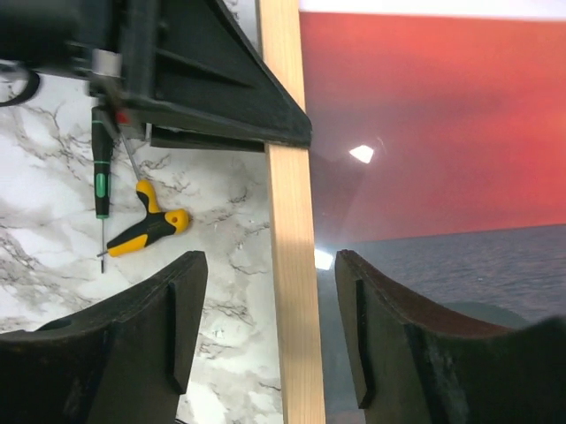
Input: My fingers vs the screwdriver at (160, 224): how far apart, left to right? Reply in plain English.
Output: From here, 10.0 cm left.
Input: How far must the jaws travel forward to reach the level of the screwdriver at (160, 224)? Reply in plain English.
Output: The screwdriver at (160, 224) is 10.3 cm ahead.
